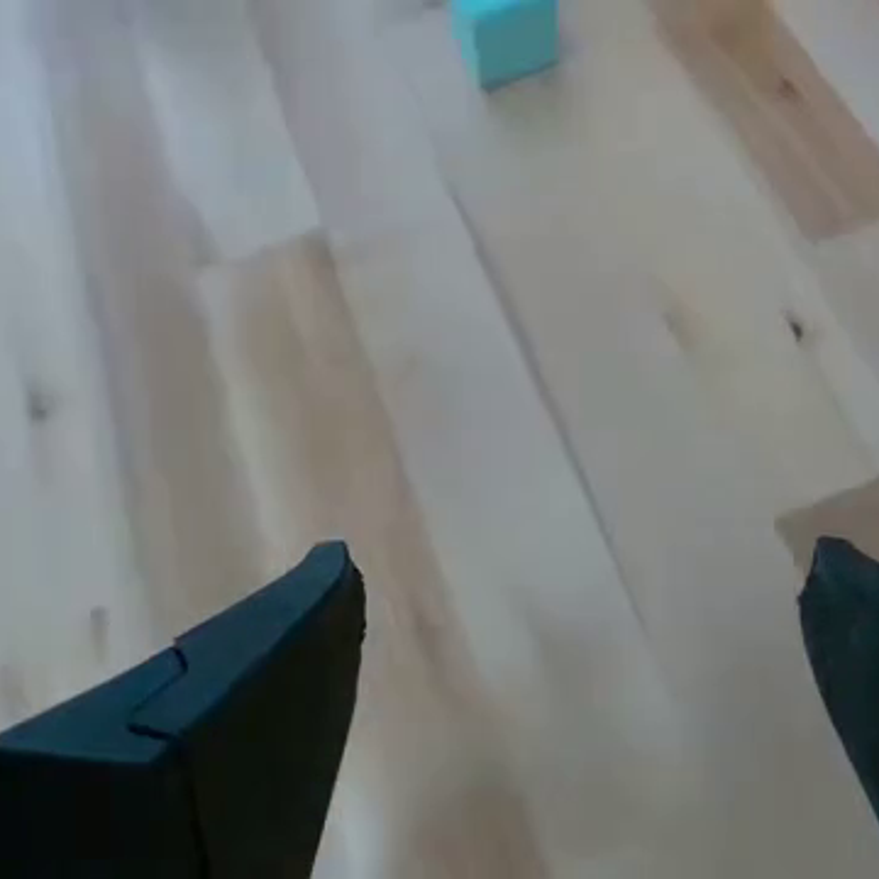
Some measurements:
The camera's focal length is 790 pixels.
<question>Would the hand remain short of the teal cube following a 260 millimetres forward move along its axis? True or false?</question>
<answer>False.</answer>
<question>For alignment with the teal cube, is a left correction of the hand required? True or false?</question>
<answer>True.</answer>
